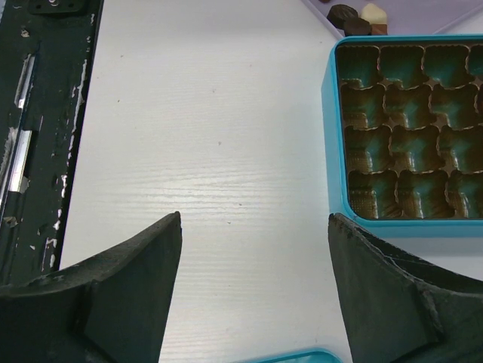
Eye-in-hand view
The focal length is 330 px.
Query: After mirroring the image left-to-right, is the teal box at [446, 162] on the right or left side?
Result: Left.
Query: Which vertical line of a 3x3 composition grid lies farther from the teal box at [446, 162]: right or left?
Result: Left.
